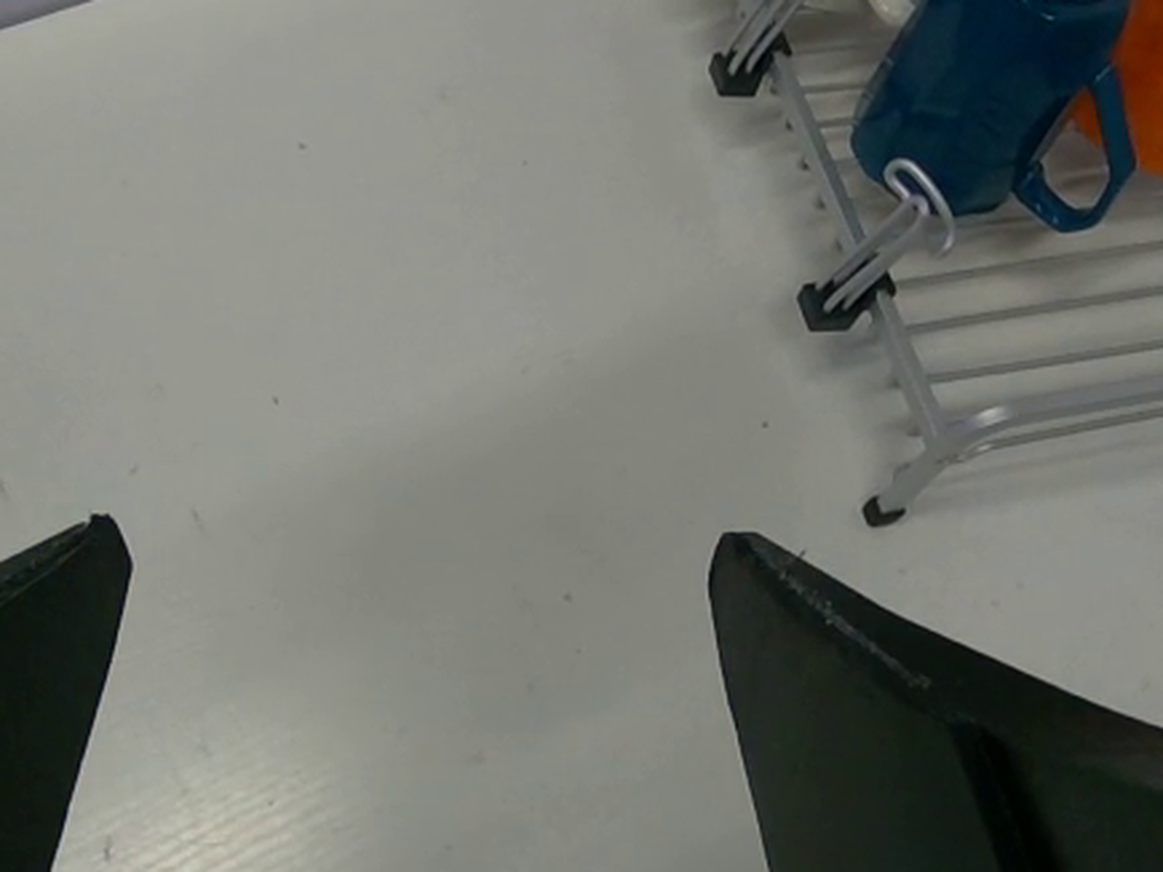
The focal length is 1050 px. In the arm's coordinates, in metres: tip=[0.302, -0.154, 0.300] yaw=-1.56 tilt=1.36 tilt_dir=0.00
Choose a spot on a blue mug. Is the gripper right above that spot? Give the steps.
Blue mug: pixel (1014, 28)
Spot straight below the gripper: (410, 812)
Gap right in the picture ≈ 0.226 m
Gap up in the picture ≈ 0.271 m
Picture right, in the arm's axes = (cos(yaw), sin(yaw)) = (cos(-1.56), sin(-1.56)) = (0.011, -1.000)
Picture up, in the arm's axes = (-sin(yaw), cos(yaw)) = (1.000, 0.011)
Move = gap right × picture right + gap up × picture up = 0.226 × (0.011, -1.000) + 0.271 × (1.000, 0.011) = (0.273, -0.223) m
Target = tip + move = (0.302, -0.154) + (0.273, -0.223) = (0.575, -0.377) m
Distance to move = √(0.273² + (-0.223)²) = 0.353 m
Lined up (within 0.02 m)? 0.353 ≥ 0.02, so no
